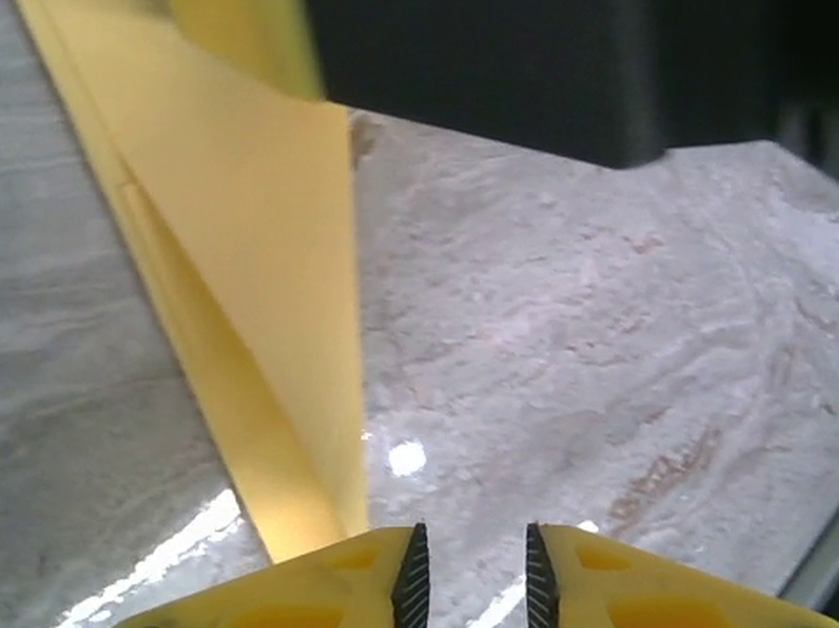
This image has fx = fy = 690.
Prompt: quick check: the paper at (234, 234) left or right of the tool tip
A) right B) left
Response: B

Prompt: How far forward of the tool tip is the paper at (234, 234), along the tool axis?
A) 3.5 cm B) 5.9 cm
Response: A

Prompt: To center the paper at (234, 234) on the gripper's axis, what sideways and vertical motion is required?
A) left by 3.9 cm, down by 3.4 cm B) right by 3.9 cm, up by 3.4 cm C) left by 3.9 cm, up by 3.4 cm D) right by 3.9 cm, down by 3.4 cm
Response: C

